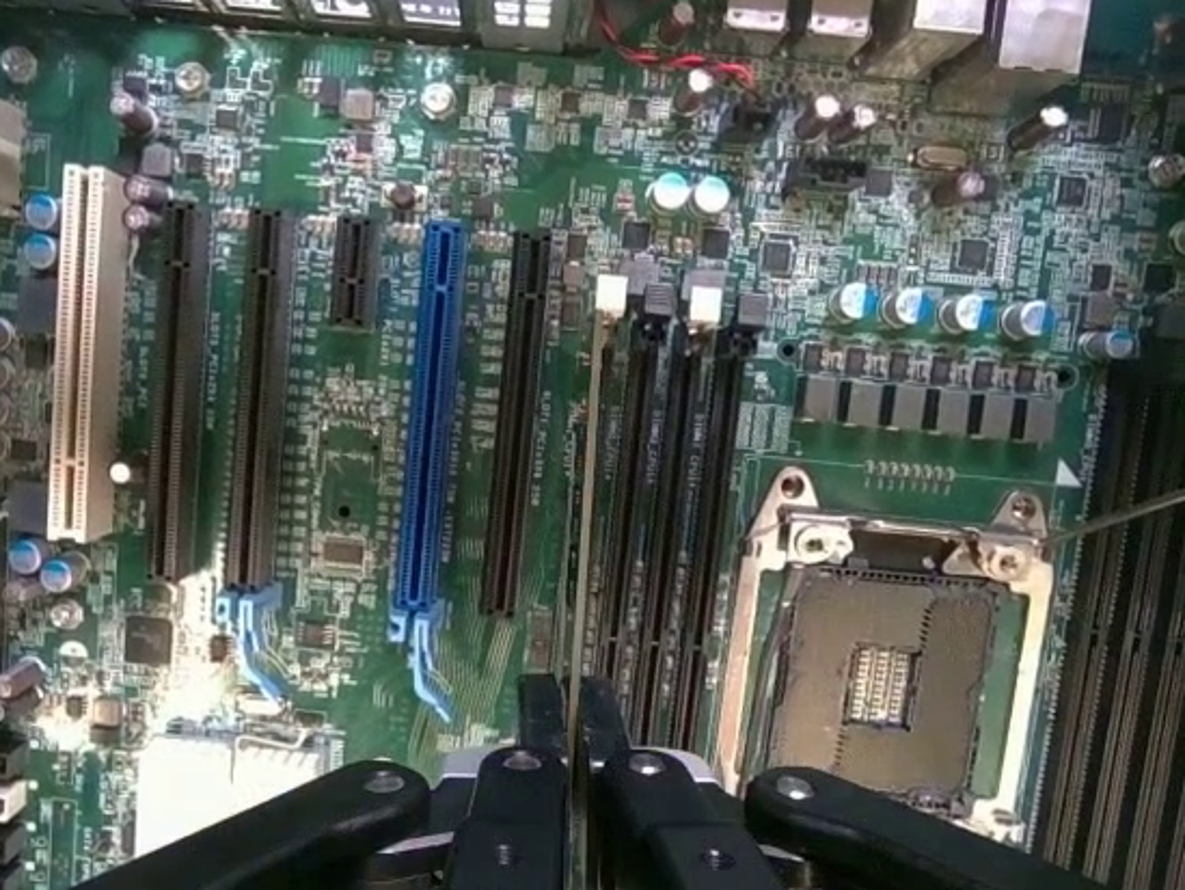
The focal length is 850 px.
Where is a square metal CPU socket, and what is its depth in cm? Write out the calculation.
Pixel: (883, 653)
Edges: (733, 630), (1039, 667)
Span in the image = √((1039 - 733)² + (667 - 630)²) = 308 px
Actual span ≈ 7.7 cm
Distance = focal length · actual span / span in the image = 850 · 7.7 / 308 = 21.2 cm
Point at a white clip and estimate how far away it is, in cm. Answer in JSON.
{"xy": [614, 294], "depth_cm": 18.4}
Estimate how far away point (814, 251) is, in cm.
19.9
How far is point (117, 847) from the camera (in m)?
0.22
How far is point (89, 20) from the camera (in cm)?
19.8
